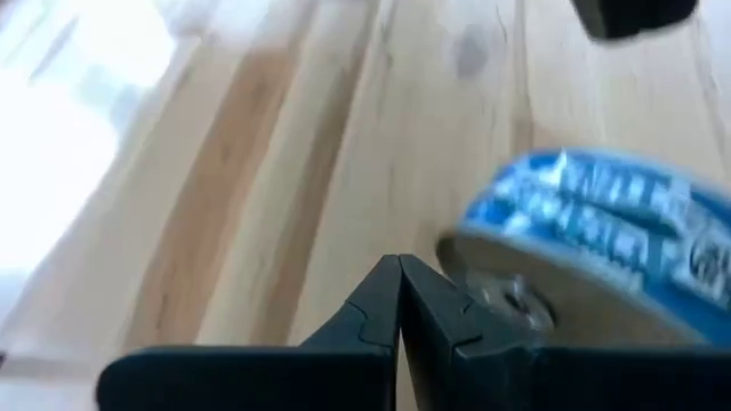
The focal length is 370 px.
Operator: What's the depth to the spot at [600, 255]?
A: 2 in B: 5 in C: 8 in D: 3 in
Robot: D
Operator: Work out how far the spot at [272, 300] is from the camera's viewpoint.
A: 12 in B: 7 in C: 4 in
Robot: B
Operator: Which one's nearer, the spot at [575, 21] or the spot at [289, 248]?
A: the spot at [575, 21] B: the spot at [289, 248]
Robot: B
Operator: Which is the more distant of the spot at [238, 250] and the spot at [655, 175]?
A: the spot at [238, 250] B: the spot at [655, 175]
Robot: A
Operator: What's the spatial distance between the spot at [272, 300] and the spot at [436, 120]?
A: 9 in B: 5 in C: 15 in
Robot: B
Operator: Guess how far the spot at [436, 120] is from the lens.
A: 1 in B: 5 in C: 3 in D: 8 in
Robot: D
